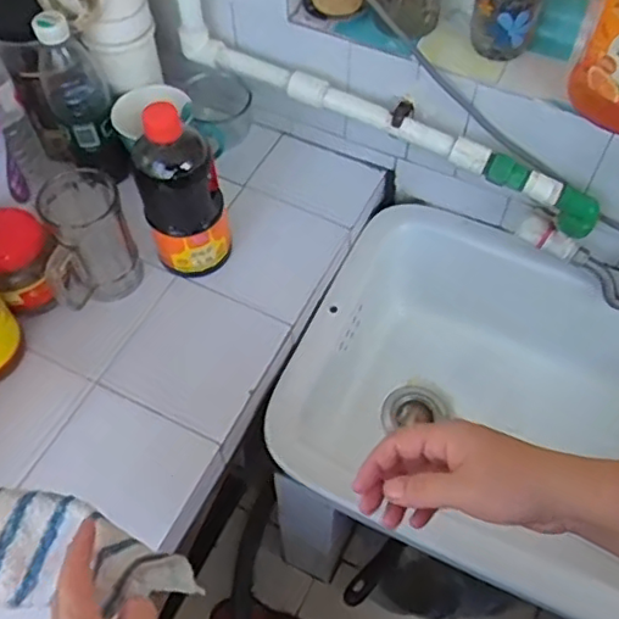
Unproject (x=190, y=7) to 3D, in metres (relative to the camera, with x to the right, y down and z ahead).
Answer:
(-0.134, -0.340, 0.780)

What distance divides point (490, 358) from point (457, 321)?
0.081 meters

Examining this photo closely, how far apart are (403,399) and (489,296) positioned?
182 mm

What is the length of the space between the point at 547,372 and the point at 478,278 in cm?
19.0

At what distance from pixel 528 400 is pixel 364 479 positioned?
2.185ft

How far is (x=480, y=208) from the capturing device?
88.7cm

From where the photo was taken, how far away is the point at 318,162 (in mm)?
941

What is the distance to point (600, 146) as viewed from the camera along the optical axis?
2.373 feet

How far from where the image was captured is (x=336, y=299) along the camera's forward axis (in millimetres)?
1080

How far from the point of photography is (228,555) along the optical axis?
132.4 centimetres

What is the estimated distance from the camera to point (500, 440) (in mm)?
434

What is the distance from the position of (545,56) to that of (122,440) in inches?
27.46

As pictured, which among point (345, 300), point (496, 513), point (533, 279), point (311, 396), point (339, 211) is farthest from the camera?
point (311, 396)

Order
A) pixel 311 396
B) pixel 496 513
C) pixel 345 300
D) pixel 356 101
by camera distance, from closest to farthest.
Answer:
pixel 496 513 < pixel 356 101 < pixel 345 300 < pixel 311 396

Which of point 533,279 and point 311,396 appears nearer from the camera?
point 533,279

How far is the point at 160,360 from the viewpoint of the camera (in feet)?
2.790

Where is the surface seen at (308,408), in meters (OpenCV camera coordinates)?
(0.000, 0.169, 1.223)

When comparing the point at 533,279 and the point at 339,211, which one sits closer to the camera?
the point at 533,279

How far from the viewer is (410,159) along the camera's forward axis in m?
0.872

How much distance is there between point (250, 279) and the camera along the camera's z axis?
0.895 meters

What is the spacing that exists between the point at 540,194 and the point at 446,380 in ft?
1.394

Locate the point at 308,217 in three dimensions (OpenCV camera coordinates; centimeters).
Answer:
(0.0, -11.5, 87.2)

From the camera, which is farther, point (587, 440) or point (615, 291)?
point (587, 440)
